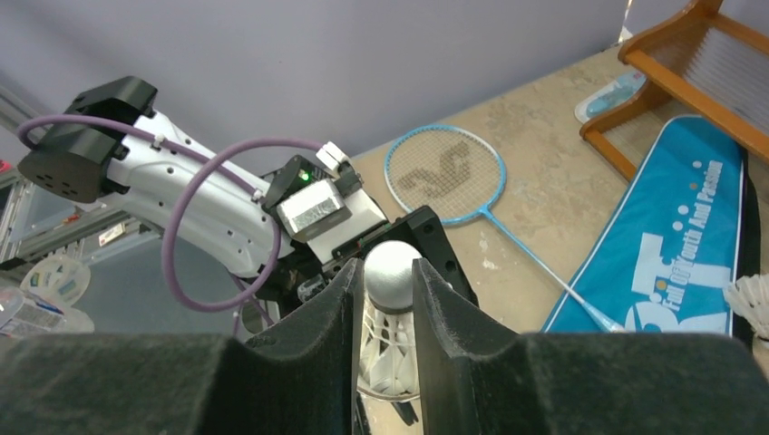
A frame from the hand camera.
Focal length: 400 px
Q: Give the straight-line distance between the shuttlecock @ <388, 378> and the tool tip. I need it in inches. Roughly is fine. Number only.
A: 2
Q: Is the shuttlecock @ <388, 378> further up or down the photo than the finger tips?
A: down
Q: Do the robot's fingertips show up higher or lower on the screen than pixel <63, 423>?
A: higher
